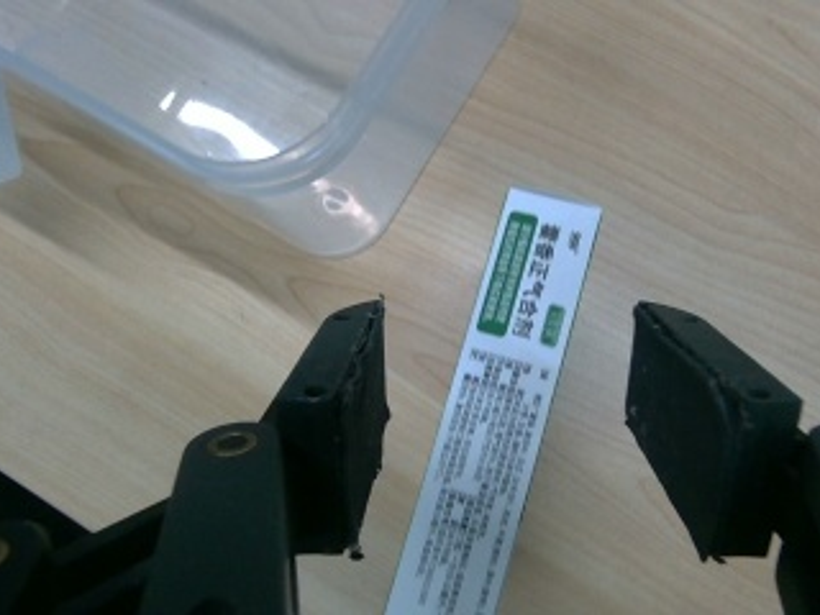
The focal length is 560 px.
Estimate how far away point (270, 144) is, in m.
0.266
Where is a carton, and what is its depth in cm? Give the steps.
Position in the image: (513, 385)
Endpoints: (449, 398), (545, 424)
Size in the image = sqrt((545 - 449)^2 + (424 - 398)^2) = 99 px
Actual size ≈ 2.7 cm
Depth = focal length * actual size / size in the image = 560 * 2.7 / 99 = 15.3 cm
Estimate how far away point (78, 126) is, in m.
0.272
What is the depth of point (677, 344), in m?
0.087
